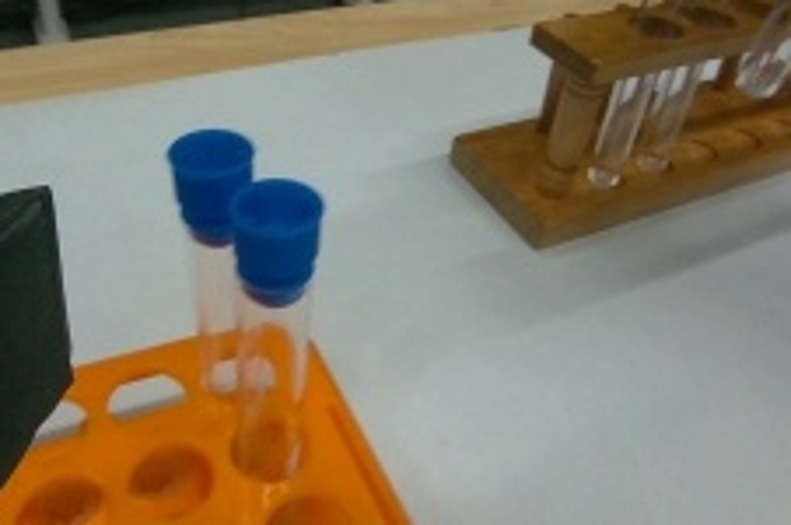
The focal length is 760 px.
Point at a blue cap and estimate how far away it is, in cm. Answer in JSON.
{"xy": [211, 155], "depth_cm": 14.6}
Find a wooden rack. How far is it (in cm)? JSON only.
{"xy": [754, 138], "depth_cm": 37.3}
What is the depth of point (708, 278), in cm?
30.8
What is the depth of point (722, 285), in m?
0.305
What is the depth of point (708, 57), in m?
0.289
